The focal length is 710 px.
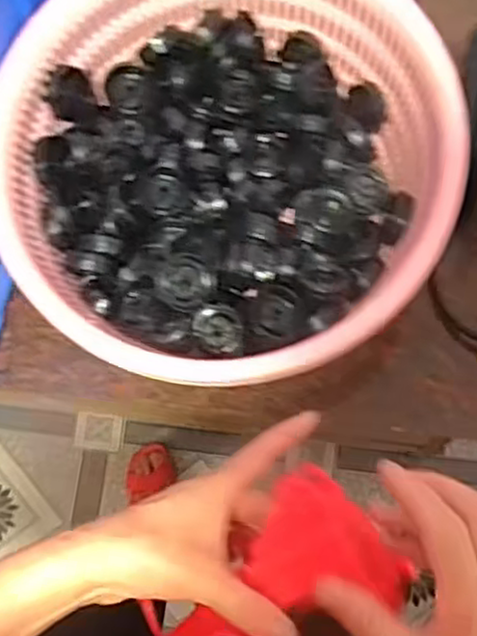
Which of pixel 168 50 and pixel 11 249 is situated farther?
pixel 168 50

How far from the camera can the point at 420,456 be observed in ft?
4.057

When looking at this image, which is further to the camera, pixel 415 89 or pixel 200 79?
pixel 200 79

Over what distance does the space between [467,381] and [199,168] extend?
32.4 centimetres

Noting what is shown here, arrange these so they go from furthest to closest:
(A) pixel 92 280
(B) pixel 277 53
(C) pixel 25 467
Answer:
(C) pixel 25 467 → (B) pixel 277 53 → (A) pixel 92 280

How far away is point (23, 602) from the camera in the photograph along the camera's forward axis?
351 mm

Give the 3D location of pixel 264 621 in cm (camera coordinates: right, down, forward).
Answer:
(1.4, 15.9, 35.6)

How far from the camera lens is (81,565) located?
1.187ft

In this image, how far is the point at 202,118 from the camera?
72.4 cm

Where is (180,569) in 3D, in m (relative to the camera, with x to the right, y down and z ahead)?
(-0.031, 0.132, 0.362)

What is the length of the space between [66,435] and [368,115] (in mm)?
892

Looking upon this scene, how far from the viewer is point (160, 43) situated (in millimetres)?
702

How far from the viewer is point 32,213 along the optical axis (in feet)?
2.137

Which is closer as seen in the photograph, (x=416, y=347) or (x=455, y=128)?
(x=455, y=128)

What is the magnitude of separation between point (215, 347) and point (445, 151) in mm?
248

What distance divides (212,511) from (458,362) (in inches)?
14.45

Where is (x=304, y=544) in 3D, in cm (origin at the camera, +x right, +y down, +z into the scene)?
(3.6, 12.5, 37.5)

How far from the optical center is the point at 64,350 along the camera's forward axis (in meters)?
0.703

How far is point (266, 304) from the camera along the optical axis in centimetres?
60.5

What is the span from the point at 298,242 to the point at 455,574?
42.5 cm

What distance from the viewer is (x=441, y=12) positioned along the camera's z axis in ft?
2.522

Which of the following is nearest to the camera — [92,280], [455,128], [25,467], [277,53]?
[455,128]

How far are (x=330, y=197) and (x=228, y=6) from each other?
8.15 inches
